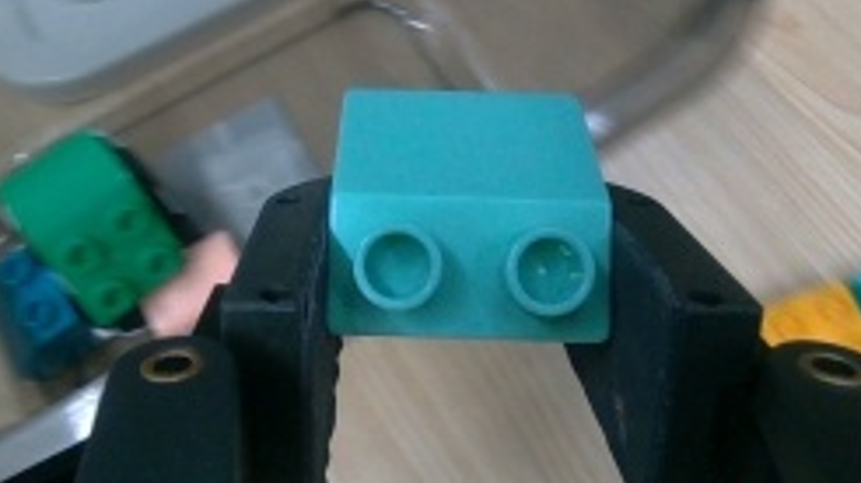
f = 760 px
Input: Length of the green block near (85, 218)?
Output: 0.052 m
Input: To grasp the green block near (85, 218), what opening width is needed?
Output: 0.035 m
